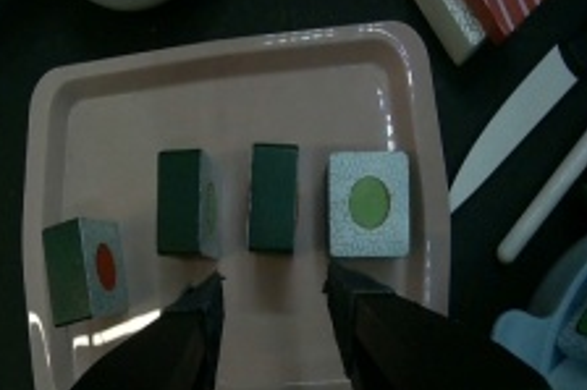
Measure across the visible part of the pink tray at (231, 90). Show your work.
Actual span ≈ 21.7 cm
Edge pixels: (24, 248), (450, 215)
Span in the image = sqrt((450 - 24)^2 + (248 - 215)^2) = 427 px
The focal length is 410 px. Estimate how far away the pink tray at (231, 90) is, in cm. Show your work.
Distance = focal length * actual span / span in the image = 410 * 21.7 / 427 = 20.8 cm
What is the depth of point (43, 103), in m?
0.222
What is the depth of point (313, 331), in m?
0.202
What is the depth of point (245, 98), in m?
0.215
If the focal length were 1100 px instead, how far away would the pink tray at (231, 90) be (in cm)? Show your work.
Distance = focal length * actual span / span in the image = 1100 * 21.7 / 427 = 55.9 cm
